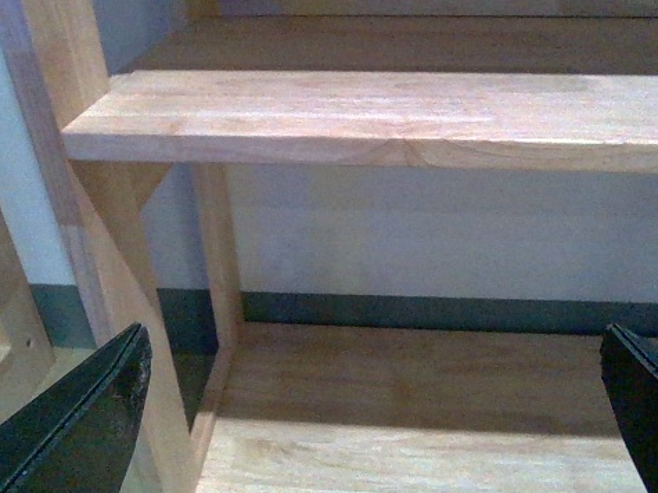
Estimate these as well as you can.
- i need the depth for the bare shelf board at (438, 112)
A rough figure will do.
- ~30 cm
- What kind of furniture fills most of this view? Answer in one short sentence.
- It is a light wooden shelving unit.
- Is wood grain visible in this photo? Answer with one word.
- Yes
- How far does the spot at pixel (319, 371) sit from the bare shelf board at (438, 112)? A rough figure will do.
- ~45 cm
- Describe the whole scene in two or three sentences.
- A pale wooden frame with flat horizontal boards stands in front of a light wall that has a dark band along its base. The boards have nothing on them, and the upper one casts a shadow over part of the lower one. Dark gripper fingers poke in at the lower left and right edges of the photo.
